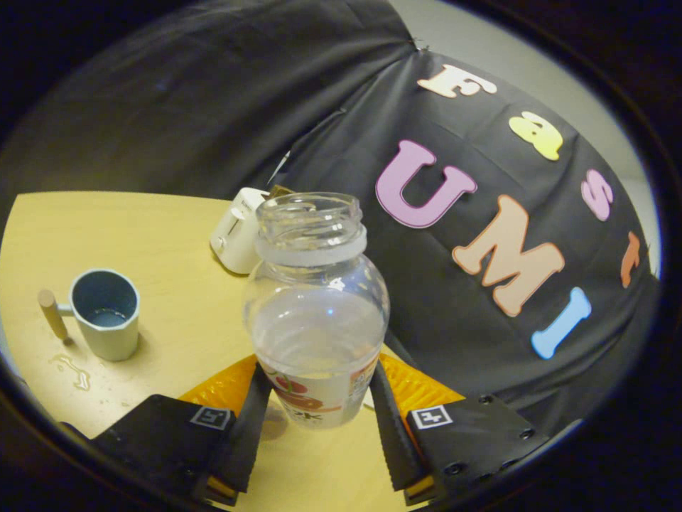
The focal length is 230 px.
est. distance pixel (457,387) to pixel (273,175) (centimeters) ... 131.1
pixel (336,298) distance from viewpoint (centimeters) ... 8.4
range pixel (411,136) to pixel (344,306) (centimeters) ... 93.5
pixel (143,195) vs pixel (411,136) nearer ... pixel (143,195)
